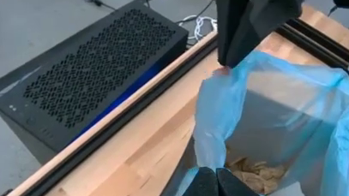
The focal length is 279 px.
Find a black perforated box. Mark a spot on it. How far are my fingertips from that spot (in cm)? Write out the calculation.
Where the fingertips would meet: pixel (220, 182), depth ≈ 11.0 cm
Black perforated box: pixel (90, 72), depth ≈ 82.3 cm
Ahead = object depth − fingertip depth = 82.3 − 11.0 = 71.3 cm
Right of the fingertips ≈ -31.9 cm
Down from the fingertips ≈ -20.2 cm
Total distance = √(ahead² + right² + down²) = √(71.3² + (-31.9)² + (-20.2)²) = 80.7 cm
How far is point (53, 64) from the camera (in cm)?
81.5
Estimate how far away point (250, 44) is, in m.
0.224
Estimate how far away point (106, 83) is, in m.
0.814
